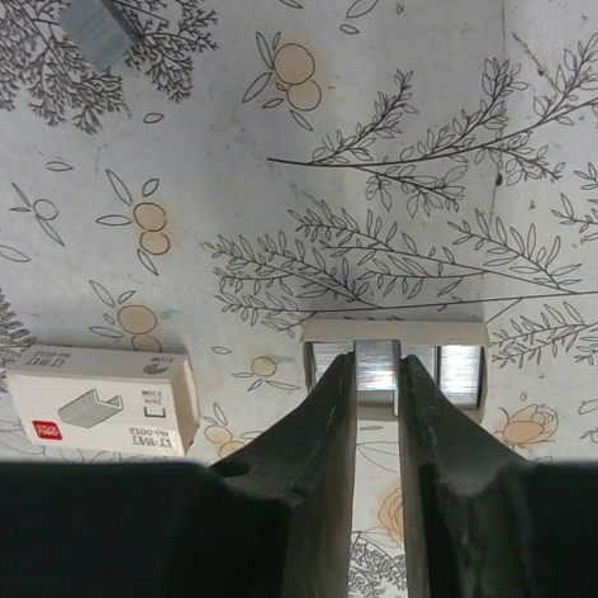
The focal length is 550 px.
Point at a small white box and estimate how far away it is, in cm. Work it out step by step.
Position in the image: (101, 400)
Edges: (11, 394), (196, 406)
Span in the image = √((196 − 11)² + (406 − 394)²) = 185 px
Physical span ≈ 5.7 cm
Distance from the camera = focal length × physical span / span in the image = 550 × 5.7 / 185 = 16.9 cm
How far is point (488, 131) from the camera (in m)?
0.141
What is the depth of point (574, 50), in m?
0.131
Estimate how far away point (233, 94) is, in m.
0.141
